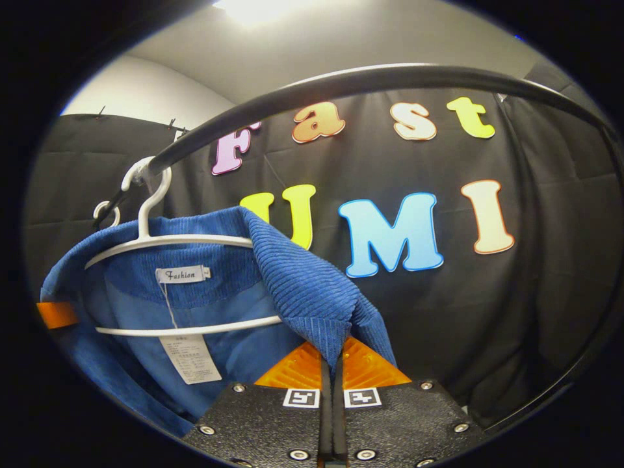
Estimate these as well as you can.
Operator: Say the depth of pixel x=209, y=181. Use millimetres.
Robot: ~862 mm
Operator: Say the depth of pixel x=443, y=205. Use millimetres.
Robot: ~605 mm
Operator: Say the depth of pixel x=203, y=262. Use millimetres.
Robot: ~180 mm
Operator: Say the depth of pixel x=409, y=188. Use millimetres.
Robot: ~647 mm
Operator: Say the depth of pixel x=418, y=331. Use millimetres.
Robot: ~580 mm
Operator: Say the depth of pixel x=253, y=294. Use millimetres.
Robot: ~185 mm
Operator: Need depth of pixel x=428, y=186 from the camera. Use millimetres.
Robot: ~627 mm
